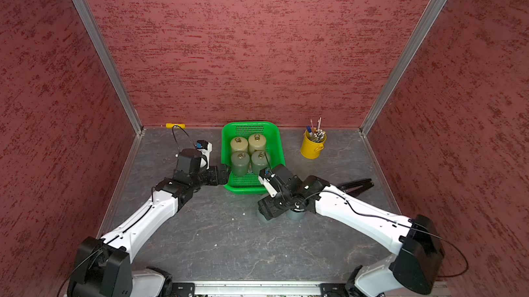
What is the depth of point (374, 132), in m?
1.204
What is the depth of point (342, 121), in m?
1.239
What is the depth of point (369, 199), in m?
0.998
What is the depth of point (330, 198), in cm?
53.4
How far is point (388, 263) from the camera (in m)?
0.526
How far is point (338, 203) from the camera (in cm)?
52.3
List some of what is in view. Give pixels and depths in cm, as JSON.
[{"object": "yellow pen cup", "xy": [309, 148], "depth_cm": 106.1}, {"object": "pens in cup", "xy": [317, 135], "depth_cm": 97.6}, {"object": "black stapler", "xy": [361, 185], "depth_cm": 99.8}]
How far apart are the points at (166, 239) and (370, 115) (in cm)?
109.1
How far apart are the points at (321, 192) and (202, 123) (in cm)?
84.5
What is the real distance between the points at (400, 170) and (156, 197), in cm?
98.2
